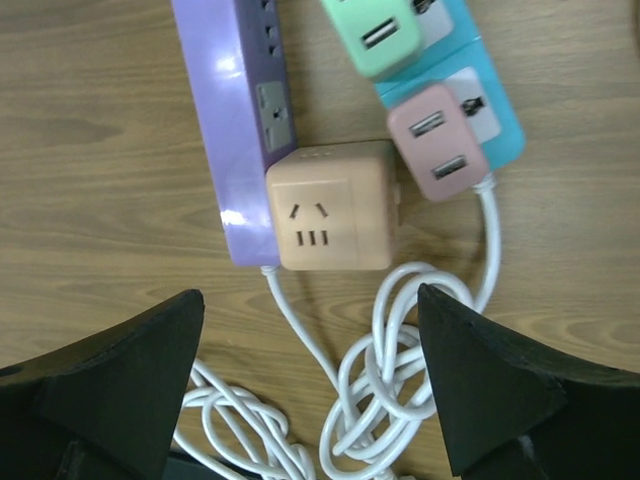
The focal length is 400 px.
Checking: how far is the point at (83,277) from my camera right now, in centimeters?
33.9 cm
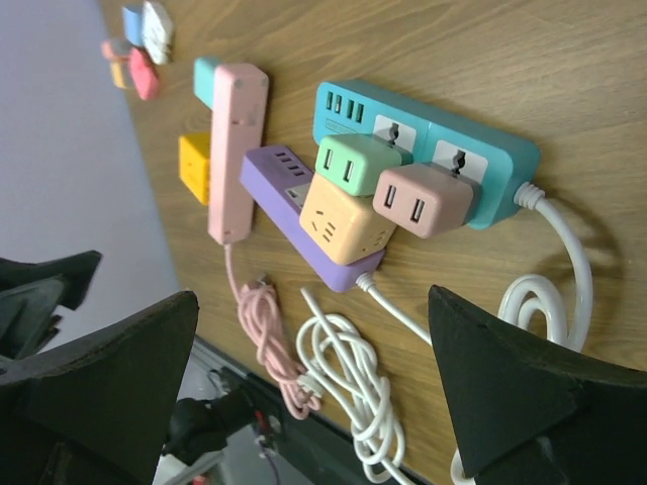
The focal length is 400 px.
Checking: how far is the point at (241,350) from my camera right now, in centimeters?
65.7 cm
